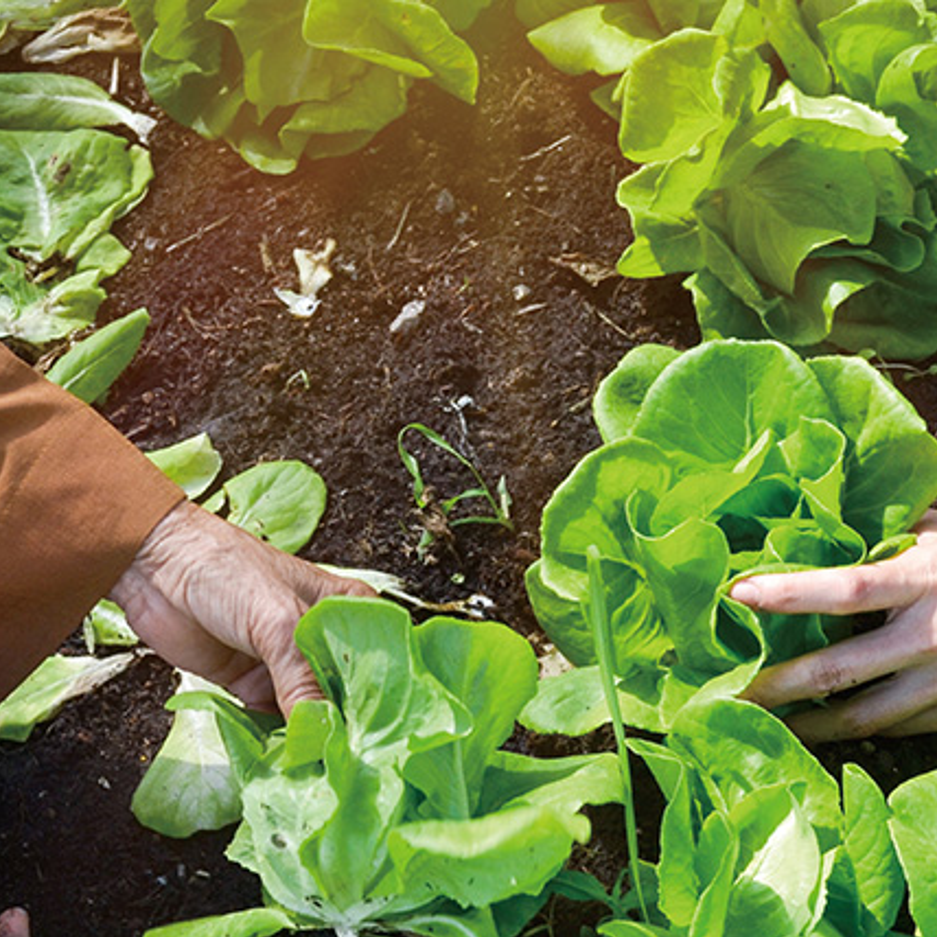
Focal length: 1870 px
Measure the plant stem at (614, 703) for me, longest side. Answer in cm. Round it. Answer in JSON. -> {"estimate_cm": 14}
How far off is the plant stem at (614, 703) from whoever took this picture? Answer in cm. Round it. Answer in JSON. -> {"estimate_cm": 72}
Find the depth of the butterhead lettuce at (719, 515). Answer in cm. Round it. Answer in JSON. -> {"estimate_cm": 80}
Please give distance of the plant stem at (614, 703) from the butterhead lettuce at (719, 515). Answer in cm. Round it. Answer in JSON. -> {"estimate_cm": 11}
